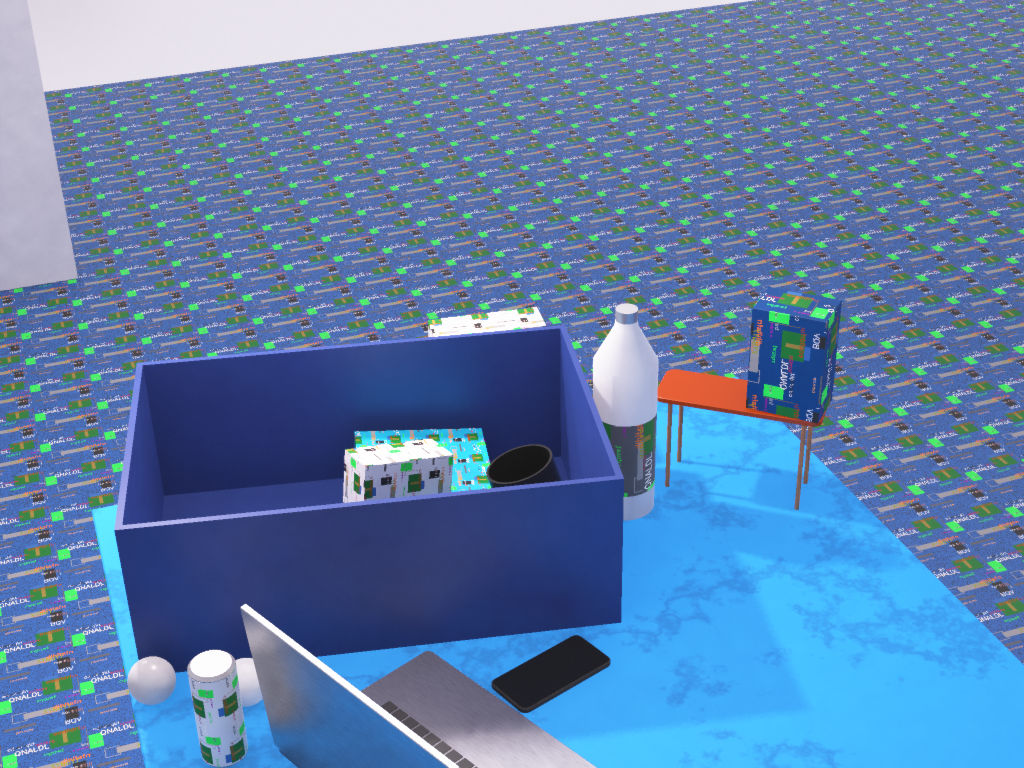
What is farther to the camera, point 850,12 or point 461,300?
point 850,12

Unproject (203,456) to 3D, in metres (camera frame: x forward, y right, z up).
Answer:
(2.168, -0.442, -0.104)

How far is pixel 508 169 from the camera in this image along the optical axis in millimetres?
5284

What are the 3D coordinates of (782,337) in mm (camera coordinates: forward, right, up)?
(2007, 359, 62)

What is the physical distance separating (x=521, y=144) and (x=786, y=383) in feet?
11.72

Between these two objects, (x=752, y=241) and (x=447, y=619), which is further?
(x=752, y=241)

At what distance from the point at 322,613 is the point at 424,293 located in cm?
267.3

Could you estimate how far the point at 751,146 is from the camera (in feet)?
17.80

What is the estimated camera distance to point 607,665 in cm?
184.9

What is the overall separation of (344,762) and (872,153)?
4194mm

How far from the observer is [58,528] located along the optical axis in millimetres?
3468

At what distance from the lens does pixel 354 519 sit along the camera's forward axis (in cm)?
178.7

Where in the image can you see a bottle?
(629, 406)

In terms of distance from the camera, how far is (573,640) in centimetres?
188.6

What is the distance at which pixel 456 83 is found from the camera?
19.952ft

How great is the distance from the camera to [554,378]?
2190 mm

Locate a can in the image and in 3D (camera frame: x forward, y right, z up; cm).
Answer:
[218,708], at (167.1, -32.4, -35.8)

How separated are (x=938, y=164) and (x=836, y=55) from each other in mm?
1214
